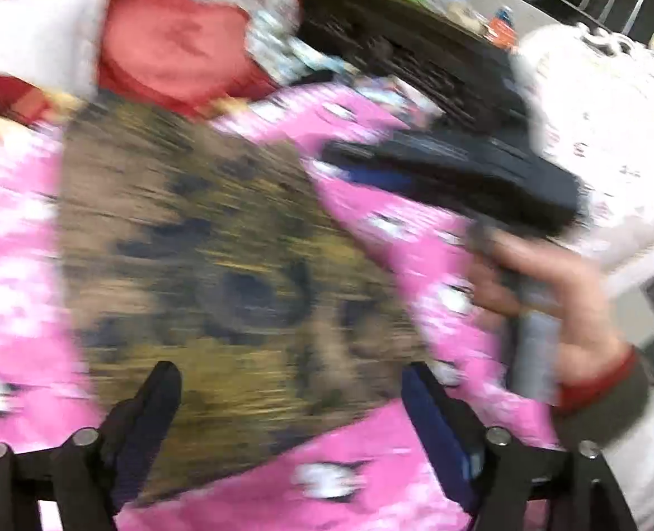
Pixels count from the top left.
- camera-to-point at (64,20) distance: 37.2 cm
- depth diff the point at (424,81) - the point at (477,341): 42.2 cm
- camera range to the point at (379,10): 79.0 cm
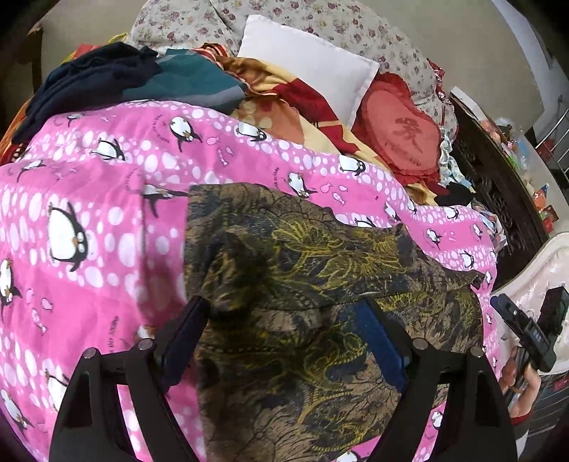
- camera-to-point at (99,191) distance: 12.6 cm
- depth diff the point at (335,295) - the point at (205,316): 4.2 cm
- camera range to the point at (421,290): 18.0 cm
